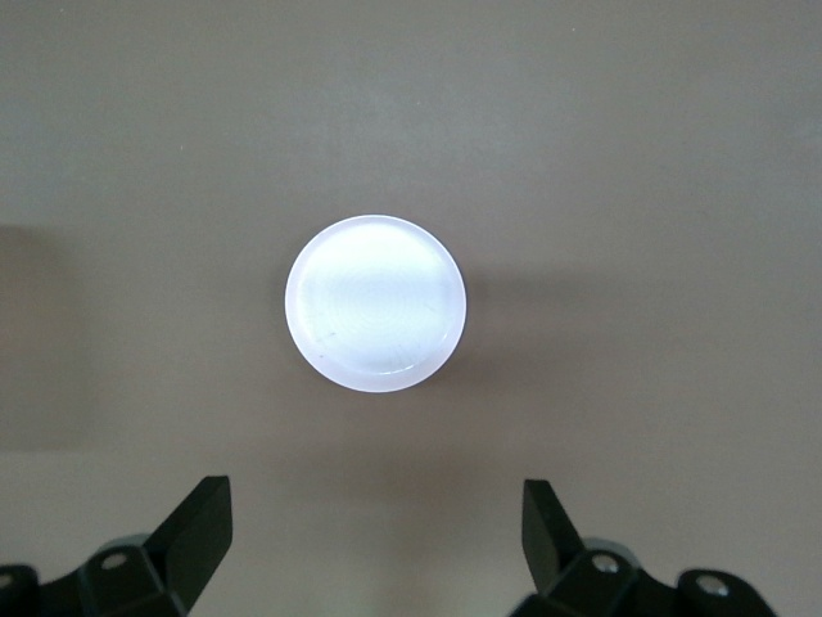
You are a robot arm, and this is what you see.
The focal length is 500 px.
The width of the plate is 18.6cm.
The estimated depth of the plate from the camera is 52.2cm.
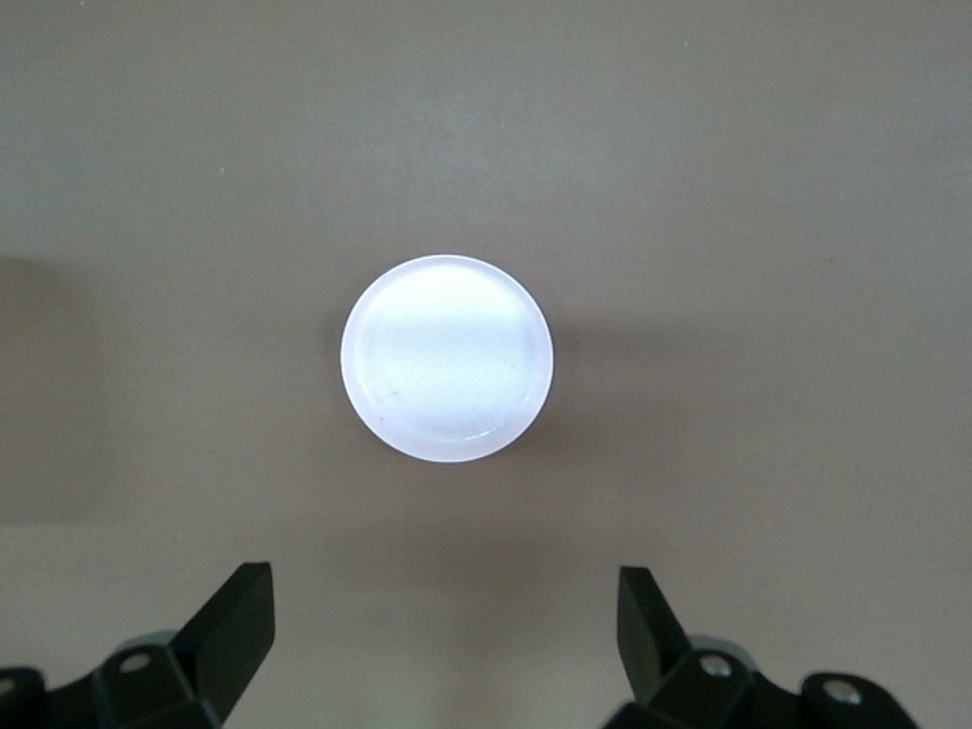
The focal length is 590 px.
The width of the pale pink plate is 18.6cm.
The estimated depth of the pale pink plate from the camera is 52.6cm.
